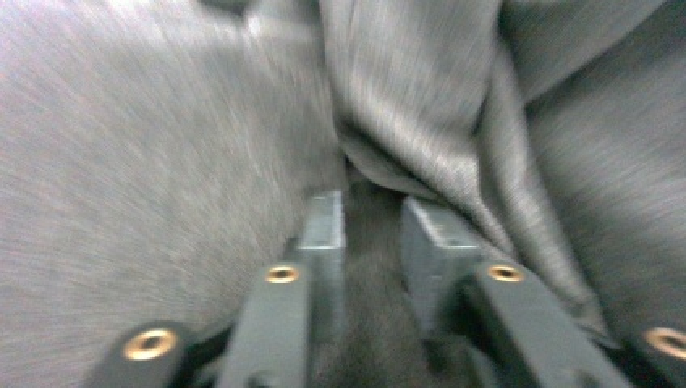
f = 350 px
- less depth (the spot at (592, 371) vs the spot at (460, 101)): The spot at (592, 371).
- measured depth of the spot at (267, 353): 51 millimeters.
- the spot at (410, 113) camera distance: 90 millimeters.
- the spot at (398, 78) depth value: 90 millimeters.
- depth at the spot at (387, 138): 91 millimeters.
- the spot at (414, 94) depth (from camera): 89 millimeters.
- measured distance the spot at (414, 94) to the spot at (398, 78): 6 millimeters.
